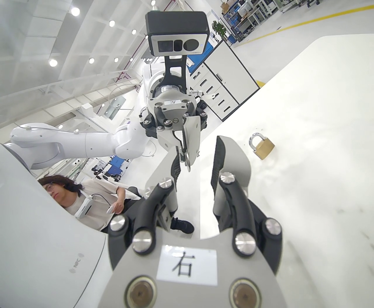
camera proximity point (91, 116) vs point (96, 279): point (96, 279)
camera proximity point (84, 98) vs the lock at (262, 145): lock at (262, 145)
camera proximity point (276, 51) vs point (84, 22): point (276, 51)
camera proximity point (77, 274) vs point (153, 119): point (153, 119)
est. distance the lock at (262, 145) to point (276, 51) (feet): 10.7
